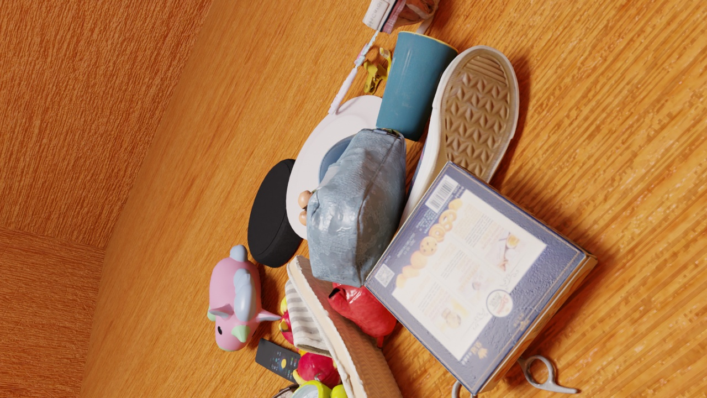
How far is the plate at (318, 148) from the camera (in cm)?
76.9
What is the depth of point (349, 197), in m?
0.509
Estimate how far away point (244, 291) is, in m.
0.843
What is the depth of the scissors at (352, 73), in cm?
78.1
